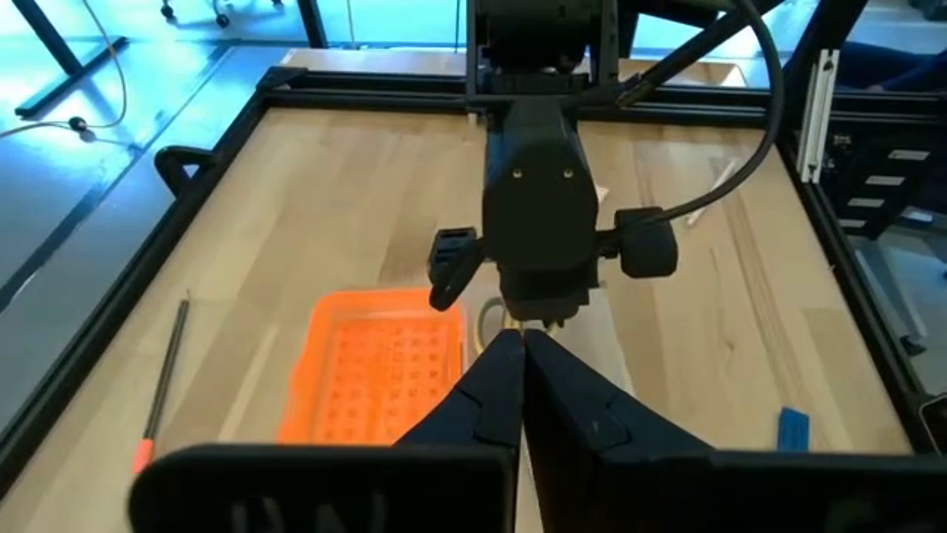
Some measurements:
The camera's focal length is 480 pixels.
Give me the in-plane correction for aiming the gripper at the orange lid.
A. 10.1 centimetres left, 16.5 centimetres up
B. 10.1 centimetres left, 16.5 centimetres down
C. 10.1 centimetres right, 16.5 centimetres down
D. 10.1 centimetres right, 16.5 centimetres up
B
